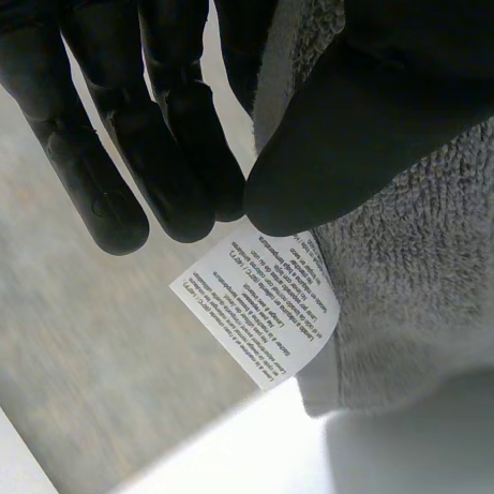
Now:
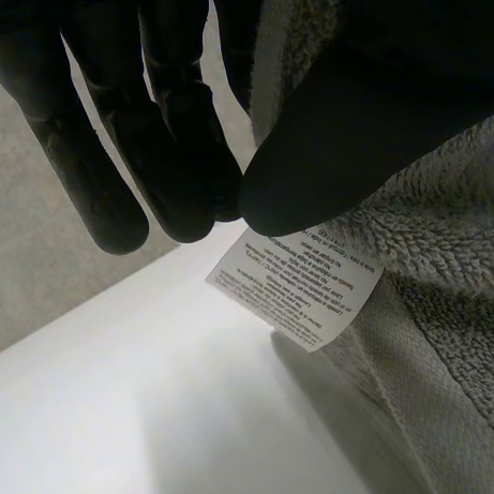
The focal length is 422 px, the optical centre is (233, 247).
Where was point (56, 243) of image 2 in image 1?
[193, 392]
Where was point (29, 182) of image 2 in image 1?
[169, 335]
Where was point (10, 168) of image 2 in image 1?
[153, 324]
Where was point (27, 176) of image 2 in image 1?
[167, 329]
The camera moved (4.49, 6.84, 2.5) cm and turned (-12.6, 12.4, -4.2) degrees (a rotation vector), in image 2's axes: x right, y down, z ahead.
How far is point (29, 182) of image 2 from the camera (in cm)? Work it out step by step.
Same point in image 1: (169, 335)
Lens distortion: small
Without the rotation = (169, 335) rotated by (12.6, -12.4, 4.2) degrees = (70, 235)
Shift in y = 235 - 182 = 53 px
Pixels from centre = 235 - 247 = -12 px
Depth = (focal length * move down - pixels from centre * move ahead) / shift = (422 * 6.84 - (-12) * 2.5) / 53 = (2886.48 - (-30)) / 53 = 2916.48 / 53 = 55.0 cm
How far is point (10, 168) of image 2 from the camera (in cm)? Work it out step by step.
Same point in image 1: (153, 324)
Lens distortion: small
Without the rotation = (153, 324) rotated by (12.6, -12.4, 4.2) degrees = (52, 222)
Shift in y = 222 - 168 = 54 px
Pixels from centre = 222 - 247 = -25 px
Depth = (focal length * move down - pixels from centre * move ahead) / shift = (422 * 6.84 - (-25) * 2.5) / 54 = (2886.48 - (-62.5)) / 54 = 2948.98 / 54 = 54.6 cm
